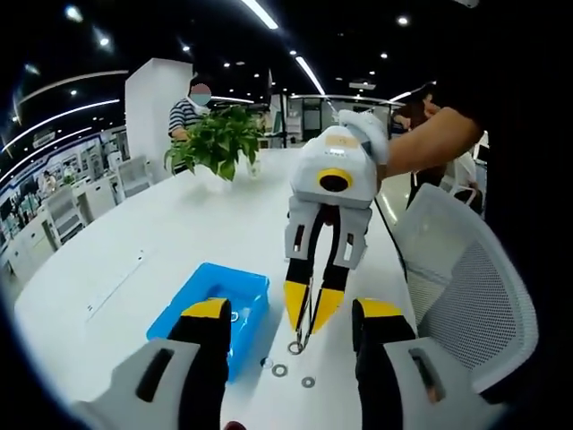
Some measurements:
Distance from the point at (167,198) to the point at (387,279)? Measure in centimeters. 85.1 centimeters
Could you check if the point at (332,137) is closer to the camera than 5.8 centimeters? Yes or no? no
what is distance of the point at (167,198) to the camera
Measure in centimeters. 70.9 centimeters
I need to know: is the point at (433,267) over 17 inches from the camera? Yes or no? no
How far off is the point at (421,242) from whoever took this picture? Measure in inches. 13.1 inches
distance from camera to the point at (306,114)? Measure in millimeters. 5648 millimeters
